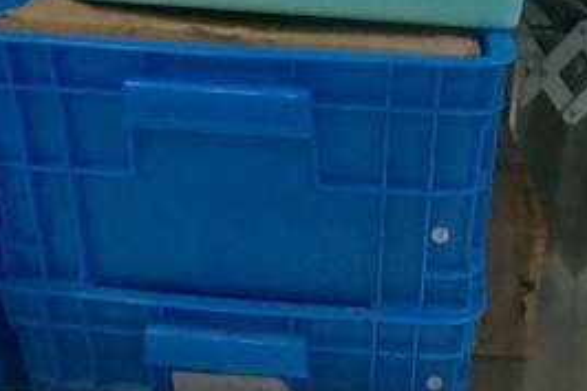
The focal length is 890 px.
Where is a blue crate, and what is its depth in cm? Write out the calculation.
Location: (93, 343)
Edges: (18, 335), (469, 359)
Size in pixels = sqrt((469 - 18)**2 + (359 - 335)**2) = 452 px
Real size ~ 29.5 cm
Distance = focal length * real size / size in pixels = 890 * 29.5 / 452 = 58.1 cm
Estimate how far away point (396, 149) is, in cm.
50.0
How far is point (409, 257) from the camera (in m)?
0.534
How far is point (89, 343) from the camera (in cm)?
57.5
